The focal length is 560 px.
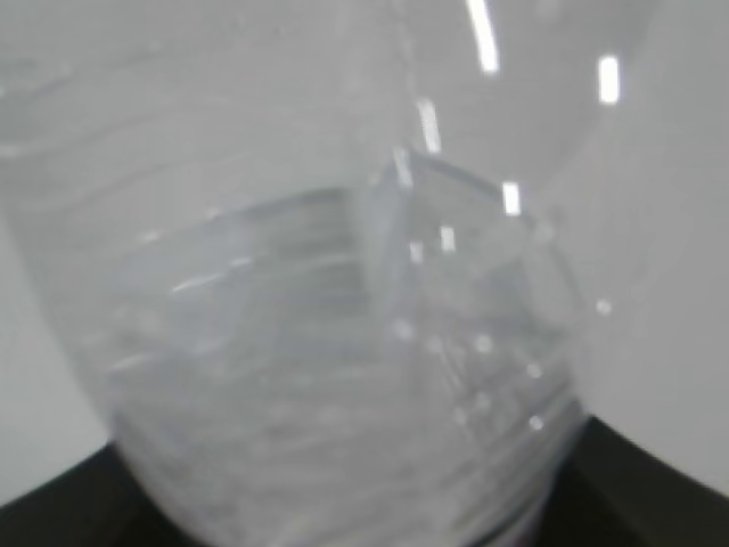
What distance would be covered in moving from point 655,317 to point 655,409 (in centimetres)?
3.7

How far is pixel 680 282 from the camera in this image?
230mm

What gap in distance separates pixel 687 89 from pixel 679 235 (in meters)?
0.06

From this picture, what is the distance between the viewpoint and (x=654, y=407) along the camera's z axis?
22.6 cm

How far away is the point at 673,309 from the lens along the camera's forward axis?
22.9cm

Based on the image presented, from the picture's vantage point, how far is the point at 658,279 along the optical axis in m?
0.23

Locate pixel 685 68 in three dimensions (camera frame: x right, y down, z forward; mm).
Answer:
(137, -80, 243)

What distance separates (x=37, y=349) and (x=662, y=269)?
325mm

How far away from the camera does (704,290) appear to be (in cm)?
22.6

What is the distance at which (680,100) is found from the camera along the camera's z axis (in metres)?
0.24

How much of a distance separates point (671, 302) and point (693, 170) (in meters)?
0.06

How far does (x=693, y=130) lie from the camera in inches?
9.40

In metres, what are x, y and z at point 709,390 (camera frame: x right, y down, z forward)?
(0.133, 0.054, 0.220)

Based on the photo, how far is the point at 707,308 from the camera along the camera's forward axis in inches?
8.86

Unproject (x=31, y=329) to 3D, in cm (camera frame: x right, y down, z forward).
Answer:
(-19.3, 4.4, 32.4)

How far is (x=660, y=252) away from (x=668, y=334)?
0.03 meters

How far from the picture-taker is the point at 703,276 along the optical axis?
0.23m
